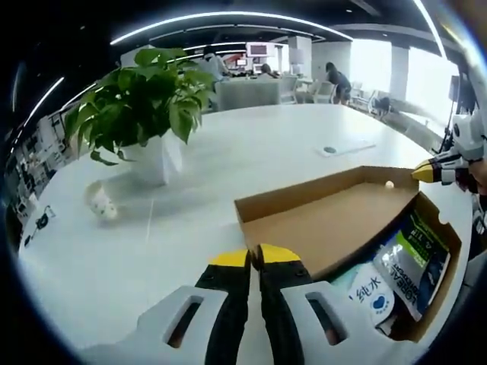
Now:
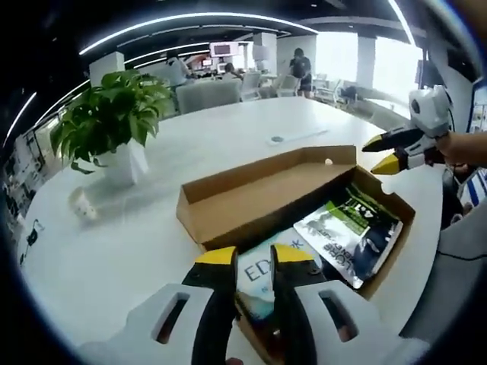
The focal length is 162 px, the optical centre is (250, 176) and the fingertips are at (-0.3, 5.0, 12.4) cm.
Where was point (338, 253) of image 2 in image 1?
[408, 288]
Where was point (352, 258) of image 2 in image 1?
[418, 293]
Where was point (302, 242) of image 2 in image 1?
[379, 280]
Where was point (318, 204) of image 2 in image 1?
[390, 233]
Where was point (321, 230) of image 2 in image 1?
[395, 265]
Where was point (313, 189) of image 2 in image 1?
[384, 217]
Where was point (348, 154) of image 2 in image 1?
[413, 179]
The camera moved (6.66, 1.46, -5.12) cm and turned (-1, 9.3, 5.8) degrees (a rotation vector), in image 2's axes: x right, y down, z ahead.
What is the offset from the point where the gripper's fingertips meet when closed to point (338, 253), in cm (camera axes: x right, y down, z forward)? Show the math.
In image 1: (408, 288)
Lens distortion: too large to triangulate
Estimated depth ~ 15.5 cm
Right of the camera ~ 10.5 cm
Down from the camera ~ 9.1 cm
From the fingertips = (right, down, depth) - fingertips = (10.5, 9.1, 15.5) - (-0.3, 5.0, 12.4) = (10.8, 4.1, 3.1) cm
Would the fingertips close on that exact spot? no
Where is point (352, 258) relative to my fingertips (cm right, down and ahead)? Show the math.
In image 1: (418, 293)
Lens distortion: too large to triangulate
Estimated depth ~ 14.5 cm
Right of the camera ~ 12.2 cm
Down from the camera ~ 9.8 cm
From the fingertips = (right, down, depth) - fingertips = (12.2, 9.8, 14.5) - (-0.3, 5.0, 12.4) = (12.5, 4.8, 2.1) cm
Would the fingertips close on that exact spot? no
